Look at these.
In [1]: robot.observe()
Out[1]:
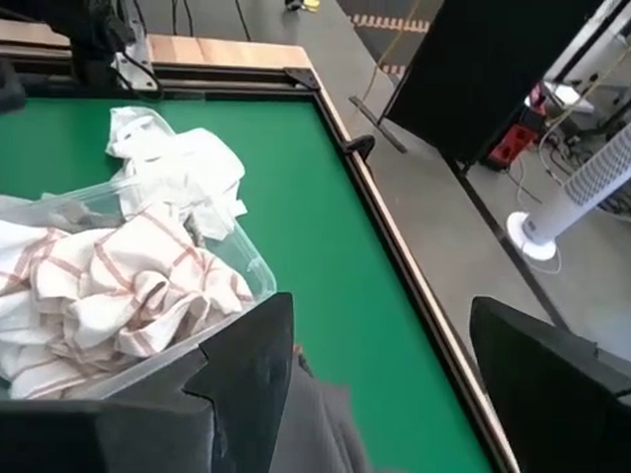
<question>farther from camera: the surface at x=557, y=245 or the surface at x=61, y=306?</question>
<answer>The surface at x=557, y=245</answer>
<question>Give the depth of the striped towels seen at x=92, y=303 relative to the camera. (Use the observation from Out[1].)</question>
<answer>About 36.9 cm</answer>
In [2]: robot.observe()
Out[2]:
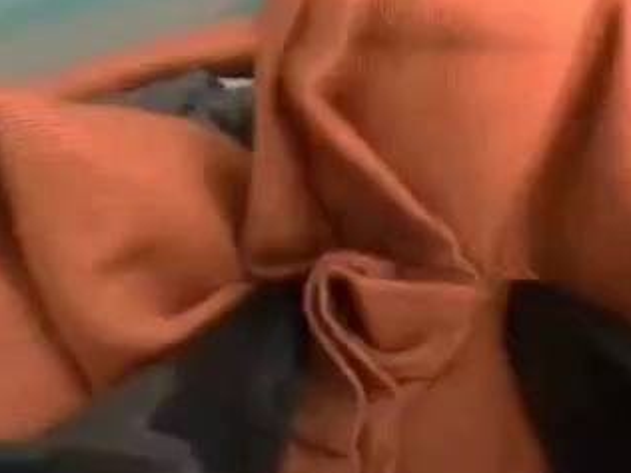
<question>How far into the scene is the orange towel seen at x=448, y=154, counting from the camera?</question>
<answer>About 9.4 cm</answer>
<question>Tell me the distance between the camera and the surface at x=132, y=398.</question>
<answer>About 6.7 cm</answer>
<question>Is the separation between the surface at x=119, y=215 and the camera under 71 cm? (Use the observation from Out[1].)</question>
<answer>Yes</answer>
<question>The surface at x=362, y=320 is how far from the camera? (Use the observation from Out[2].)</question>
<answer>About 9.5 cm</answer>
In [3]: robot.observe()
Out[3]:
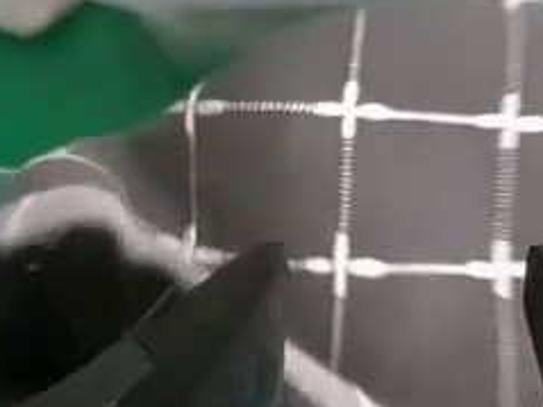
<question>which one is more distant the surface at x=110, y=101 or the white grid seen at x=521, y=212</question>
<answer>The surface at x=110, y=101</answer>
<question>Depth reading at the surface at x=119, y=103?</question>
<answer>About 34.1 cm</answer>
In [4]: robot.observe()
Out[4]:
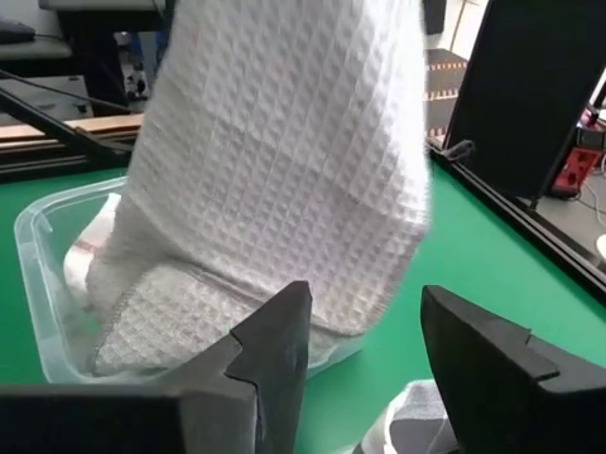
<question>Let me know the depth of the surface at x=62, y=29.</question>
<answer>About 82.9 cm</answer>
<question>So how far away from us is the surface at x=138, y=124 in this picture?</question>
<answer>About 71.5 cm</answer>
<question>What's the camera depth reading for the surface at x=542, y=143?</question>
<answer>About 185.8 cm</answer>
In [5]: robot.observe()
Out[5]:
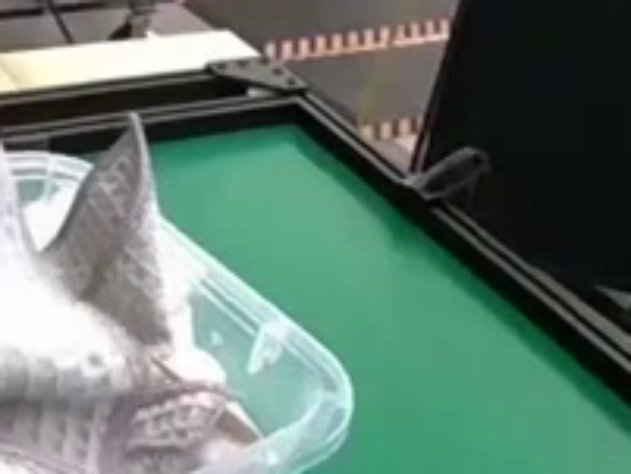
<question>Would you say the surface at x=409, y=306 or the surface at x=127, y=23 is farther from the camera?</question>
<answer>The surface at x=127, y=23</answer>
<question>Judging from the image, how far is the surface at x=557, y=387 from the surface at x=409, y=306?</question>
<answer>About 9.8 cm</answer>
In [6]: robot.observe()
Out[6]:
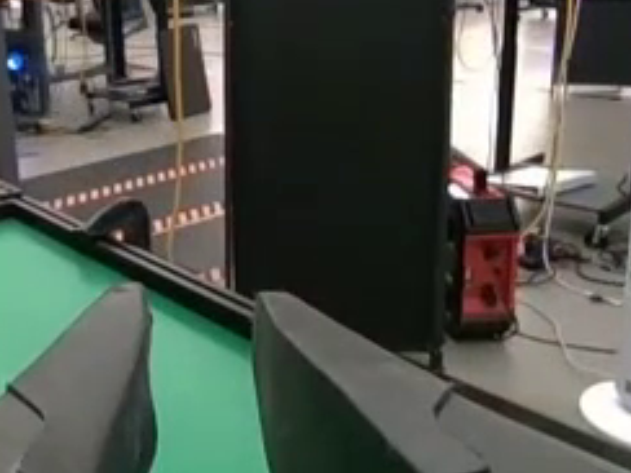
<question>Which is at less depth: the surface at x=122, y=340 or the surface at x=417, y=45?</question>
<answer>The surface at x=122, y=340</answer>
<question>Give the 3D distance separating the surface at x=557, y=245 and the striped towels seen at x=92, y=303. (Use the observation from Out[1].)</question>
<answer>About 230.7 cm</answer>
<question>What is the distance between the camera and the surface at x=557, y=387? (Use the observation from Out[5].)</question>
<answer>About 58.5 cm</answer>
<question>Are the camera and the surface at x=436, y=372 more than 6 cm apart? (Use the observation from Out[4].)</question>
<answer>Yes</answer>
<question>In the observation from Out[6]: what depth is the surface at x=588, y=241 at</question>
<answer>About 320.7 cm</answer>
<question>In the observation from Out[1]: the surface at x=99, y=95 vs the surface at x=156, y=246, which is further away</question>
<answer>The surface at x=99, y=95</answer>
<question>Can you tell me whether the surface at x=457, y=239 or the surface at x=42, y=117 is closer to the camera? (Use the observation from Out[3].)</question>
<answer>The surface at x=457, y=239</answer>
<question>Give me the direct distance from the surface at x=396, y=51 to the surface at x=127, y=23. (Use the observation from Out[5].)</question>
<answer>About 85.2 cm</answer>
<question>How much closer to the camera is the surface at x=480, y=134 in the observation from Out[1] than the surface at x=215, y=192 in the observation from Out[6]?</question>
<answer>163.9 cm</answer>
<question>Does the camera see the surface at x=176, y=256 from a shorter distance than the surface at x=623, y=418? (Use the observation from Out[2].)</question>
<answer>No</answer>
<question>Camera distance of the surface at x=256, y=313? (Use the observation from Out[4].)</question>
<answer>About 8.4 cm</answer>
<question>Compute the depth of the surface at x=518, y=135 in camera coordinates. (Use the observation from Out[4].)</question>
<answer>About 188.3 cm</answer>
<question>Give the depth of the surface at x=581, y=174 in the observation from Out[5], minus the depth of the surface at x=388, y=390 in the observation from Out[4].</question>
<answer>179.8 cm</answer>
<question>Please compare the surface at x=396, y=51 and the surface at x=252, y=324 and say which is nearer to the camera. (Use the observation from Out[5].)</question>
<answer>The surface at x=252, y=324</answer>
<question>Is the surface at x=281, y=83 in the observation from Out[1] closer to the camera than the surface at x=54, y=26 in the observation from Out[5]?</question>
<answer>Yes</answer>
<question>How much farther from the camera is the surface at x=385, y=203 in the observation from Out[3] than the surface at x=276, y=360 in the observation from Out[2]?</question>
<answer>8.2 cm</answer>
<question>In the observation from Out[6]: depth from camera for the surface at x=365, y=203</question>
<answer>About 213.9 cm</answer>
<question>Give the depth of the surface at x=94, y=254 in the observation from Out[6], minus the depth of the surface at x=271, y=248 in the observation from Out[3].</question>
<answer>59.9 cm</answer>
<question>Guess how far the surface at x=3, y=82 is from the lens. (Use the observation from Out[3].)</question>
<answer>About 34.2 cm</answer>
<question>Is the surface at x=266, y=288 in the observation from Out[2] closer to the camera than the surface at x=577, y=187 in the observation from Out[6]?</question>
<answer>Yes</answer>
